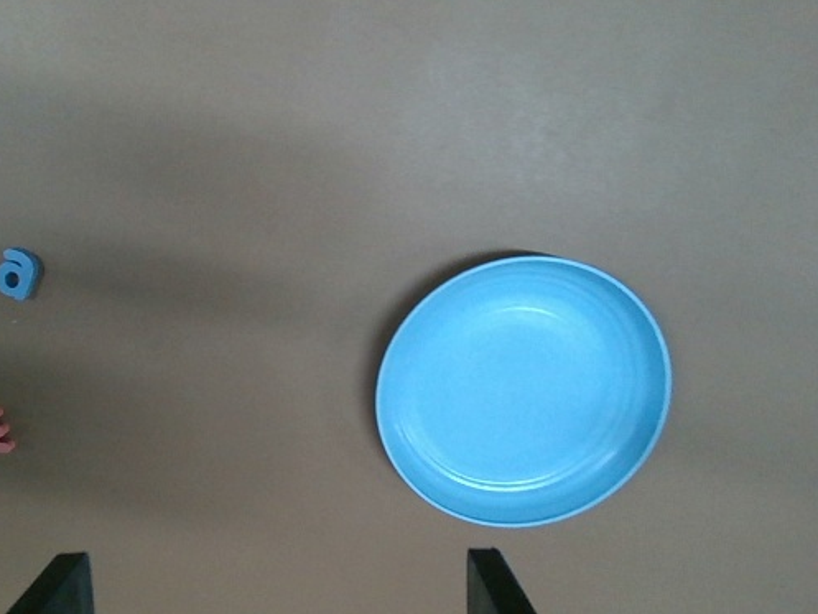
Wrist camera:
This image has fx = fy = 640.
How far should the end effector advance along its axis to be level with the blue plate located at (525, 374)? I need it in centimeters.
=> roughly 28.2 cm
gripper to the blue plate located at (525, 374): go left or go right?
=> right
